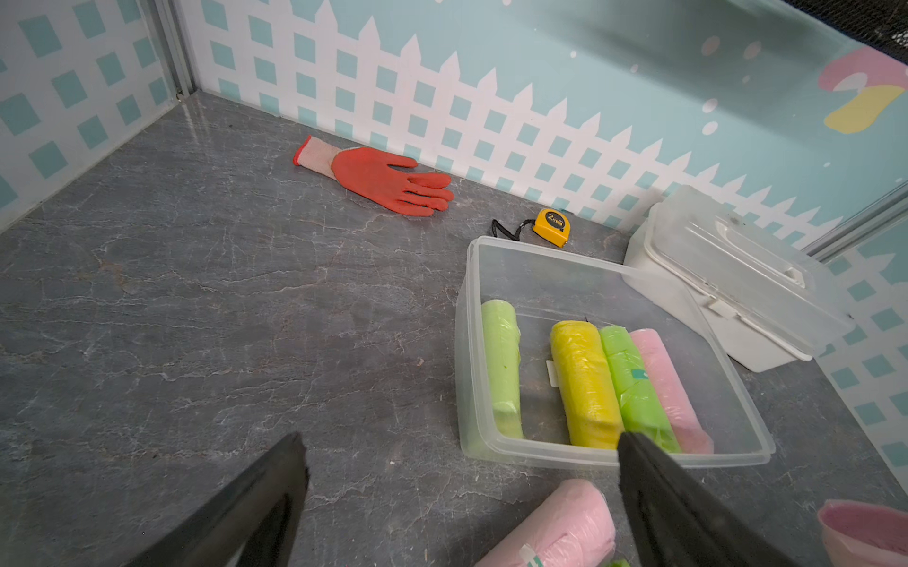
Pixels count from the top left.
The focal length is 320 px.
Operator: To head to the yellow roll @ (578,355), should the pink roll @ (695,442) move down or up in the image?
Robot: up
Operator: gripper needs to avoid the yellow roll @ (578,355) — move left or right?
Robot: left
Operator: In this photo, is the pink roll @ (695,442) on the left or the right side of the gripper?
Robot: right
